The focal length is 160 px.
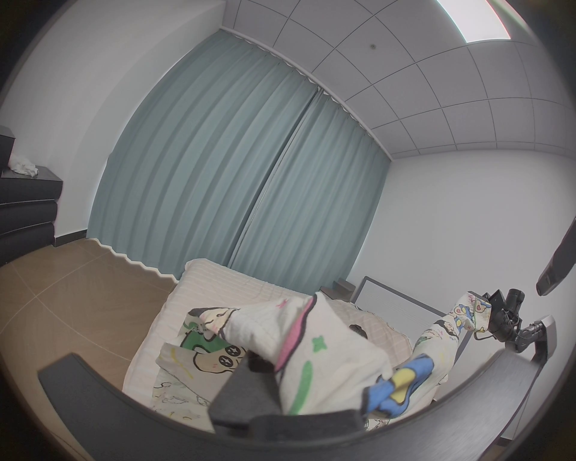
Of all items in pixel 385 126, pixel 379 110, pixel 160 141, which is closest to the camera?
pixel 160 141

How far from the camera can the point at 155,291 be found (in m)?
1.061

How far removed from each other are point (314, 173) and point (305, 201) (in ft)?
1.219

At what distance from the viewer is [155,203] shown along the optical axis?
3.977 ft

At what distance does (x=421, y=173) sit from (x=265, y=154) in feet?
7.299

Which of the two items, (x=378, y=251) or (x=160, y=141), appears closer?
(x=160, y=141)

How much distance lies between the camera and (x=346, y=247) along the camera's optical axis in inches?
86.32

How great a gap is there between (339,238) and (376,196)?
1.033 metres

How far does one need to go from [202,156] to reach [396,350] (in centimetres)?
241.4

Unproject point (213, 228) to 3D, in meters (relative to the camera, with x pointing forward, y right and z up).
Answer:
(1.467, -0.746, 0.018)

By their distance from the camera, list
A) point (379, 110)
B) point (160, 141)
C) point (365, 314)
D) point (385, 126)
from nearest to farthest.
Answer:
point (160, 141)
point (365, 314)
point (379, 110)
point (385, 126)

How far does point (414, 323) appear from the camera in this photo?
1.153 metres

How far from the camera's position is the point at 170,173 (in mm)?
1219

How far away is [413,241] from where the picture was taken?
5.252 ft

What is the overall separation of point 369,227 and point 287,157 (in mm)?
1666

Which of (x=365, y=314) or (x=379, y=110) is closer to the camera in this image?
(x=365, y=314)

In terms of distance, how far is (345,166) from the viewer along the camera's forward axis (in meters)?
1.974

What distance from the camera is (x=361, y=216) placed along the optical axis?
222.3 cm

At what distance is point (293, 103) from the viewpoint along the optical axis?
1552mm

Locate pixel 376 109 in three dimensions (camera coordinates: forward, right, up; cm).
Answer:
(161.7, 121.9, 164.9)

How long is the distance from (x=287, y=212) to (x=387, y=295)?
156.3 centimetres

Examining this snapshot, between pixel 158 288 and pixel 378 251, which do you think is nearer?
pixel 158 288

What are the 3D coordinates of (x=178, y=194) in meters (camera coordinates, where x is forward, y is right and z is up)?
(1.285, -1.057, 0.346)
